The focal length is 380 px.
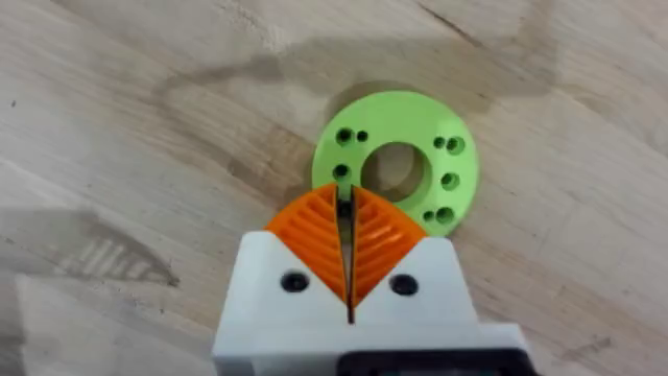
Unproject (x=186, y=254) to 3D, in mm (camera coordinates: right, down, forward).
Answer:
(-92, 43, 231)

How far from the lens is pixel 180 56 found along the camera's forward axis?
204 mm

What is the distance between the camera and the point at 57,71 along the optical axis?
0.204 meters

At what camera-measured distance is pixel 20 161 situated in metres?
0.214

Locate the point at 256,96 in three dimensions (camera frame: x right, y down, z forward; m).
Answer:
(-0.045, -0.047, 0.211)

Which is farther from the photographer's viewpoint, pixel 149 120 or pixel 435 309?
pixel 149 120

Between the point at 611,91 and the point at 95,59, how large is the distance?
0.938 feet

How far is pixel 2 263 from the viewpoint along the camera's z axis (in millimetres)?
228

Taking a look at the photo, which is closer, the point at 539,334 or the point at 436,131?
the point at 436,131

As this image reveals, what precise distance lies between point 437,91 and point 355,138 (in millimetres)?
54

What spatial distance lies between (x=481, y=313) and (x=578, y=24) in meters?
0.180

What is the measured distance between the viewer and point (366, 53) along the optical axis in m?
0.208

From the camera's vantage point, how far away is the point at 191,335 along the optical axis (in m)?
0.244

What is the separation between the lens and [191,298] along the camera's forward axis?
0.238 metres

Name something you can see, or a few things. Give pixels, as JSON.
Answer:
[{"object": "green ring", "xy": [396, 156]}]

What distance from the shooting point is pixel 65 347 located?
243 mm

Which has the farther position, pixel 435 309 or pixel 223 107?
pixel 223 107

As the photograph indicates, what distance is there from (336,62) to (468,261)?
0.474 ft
